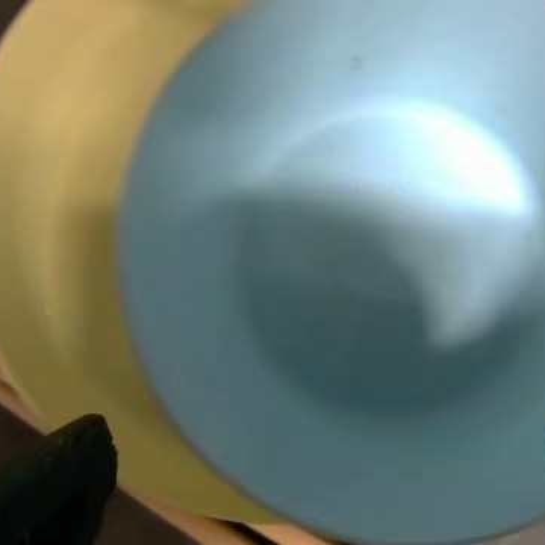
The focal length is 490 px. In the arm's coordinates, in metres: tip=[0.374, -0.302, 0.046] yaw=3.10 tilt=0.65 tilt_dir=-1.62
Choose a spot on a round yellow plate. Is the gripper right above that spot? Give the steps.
Round yellow plate: at (40, 227)
Going straight down, the gripper lands at: (325, 423)
Error right in the picture ~ -0.087 m
Error up in the picture ~ 0.055 m
Picture right, in the arm's axes = (cos(yaw), sin(yaw)) = (cos(3.10), sin(3.10)) = (-0.999, 0.042)
Picture up, in the arm's axes = (-sin(yaw), cos(yaw)) = (-0.042, -0.999)
Move = error right * picture right + error up * picture up = -0.087 * (-0.999, 0.042) + 0.055 * (-0.042, -0.999) = (0.085, -0.059) m
Target = tip + move = (0.374, -0.302) + (0.085, -0.059) = (0.459, -0.361) m
Length of the move = sqrt(0.085**2 + (-0.059)**2) = 0.103 m
Lined up (within 0.02 m)? 0.103 >= 0.02, so no
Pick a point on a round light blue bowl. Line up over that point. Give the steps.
Round light blue bowl: at (417, 273)
Going straight down, the gripper lands at: (325, 423)
Error right in the picture ~ 0.026 m
Error up in the picture ~ 0.043 m
Picture right, in the arm's axes = (cos(yaw), sin(yaw)) = (cos(3.10), sin(3.10)) = (-0.999, 0.042)
Picture up, in the arm's axes = (-sin(yaw), cos(yaw)) = (-0.042, -0.999)
Move = error right * picture right + error up * picture up = 0.026 * (-0.999, 0.042) + 0.043 * (-0.042, -0.999) = (-0.028, -0.042) m
Target = tip + move = (0.374, -0.302) + (-0.028, -0.042) = (0.346, -0.344) m
Length of the move = sqrt((-0.028)**2 + (-0.042)**2) = 0.050 m
Lined up before the move (within 0.02 m)? 0.050 >= 0.02, so no
